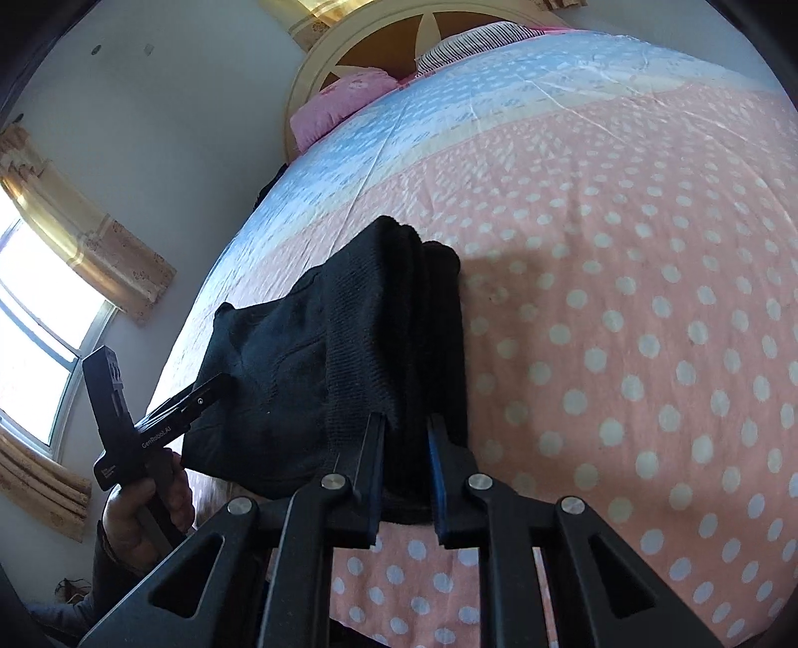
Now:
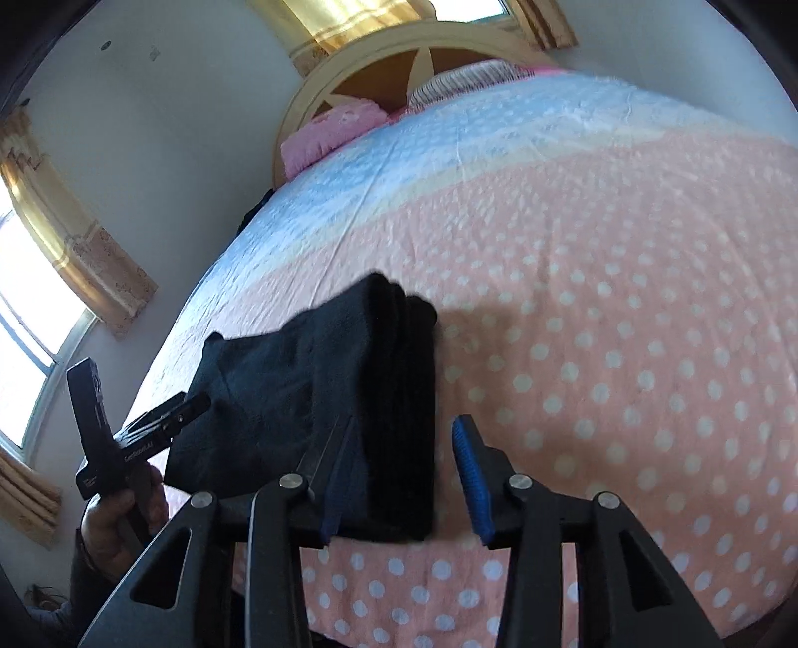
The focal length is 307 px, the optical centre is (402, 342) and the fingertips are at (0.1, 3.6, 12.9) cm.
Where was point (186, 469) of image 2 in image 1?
[200, 449]
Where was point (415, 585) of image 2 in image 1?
[438, 572]
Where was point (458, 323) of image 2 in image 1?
[483, 272]
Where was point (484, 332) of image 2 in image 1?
[512, 279]
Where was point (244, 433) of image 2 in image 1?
[256, 406]
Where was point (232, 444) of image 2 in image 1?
[244, 419]
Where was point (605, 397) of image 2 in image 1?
[655, 350]
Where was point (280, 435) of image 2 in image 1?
[294, 406]
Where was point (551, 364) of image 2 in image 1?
[591, 312]
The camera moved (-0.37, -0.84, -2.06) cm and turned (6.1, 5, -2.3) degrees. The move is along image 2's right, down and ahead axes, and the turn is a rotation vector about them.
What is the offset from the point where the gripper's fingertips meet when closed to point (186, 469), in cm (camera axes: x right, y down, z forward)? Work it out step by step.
Match in image 1: (200, 449)
Lens distortion: too large to triangulate
Depth ~ 19.1 cm
Right of the camera ~ -17.9 cm
Down from the camera ~ 10.5 cm
From the fingertips = (right, down, depth) - fingertips = (-17.9, 10.5, 19.1) - (0.1, 3.6, 12.9) = (-18.0, 6.9, 6.2) cm
Would closing now pinch that exact spot? no
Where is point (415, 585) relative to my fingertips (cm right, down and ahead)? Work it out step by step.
Match in image 1: (438, 572)
Lens distortion: too large to triangulate
Depth ~ 11.4 cm
Right of the camera ~ 0.6 cm
Down from the camera ~ 11.8 cm
From the fingertips = (right, down, depth) - fingertips = (0.6, 11.8, 11.4) - (0.1, 3.6, 12.9) = (0.5, 8.2, -1.5) cm
Would closing now pinch that exact spot? no
